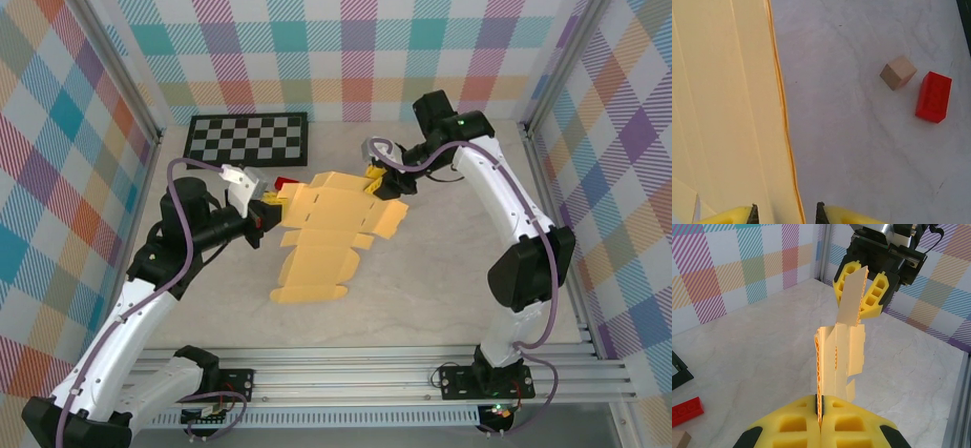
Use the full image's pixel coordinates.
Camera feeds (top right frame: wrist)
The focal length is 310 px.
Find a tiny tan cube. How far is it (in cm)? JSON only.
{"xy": [898, 72], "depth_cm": 40.6}
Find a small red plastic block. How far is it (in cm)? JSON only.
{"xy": [933, 97], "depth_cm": 40.1}
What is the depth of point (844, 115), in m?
0.407
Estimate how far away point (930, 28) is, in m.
0.482
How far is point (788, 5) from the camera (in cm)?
48.8
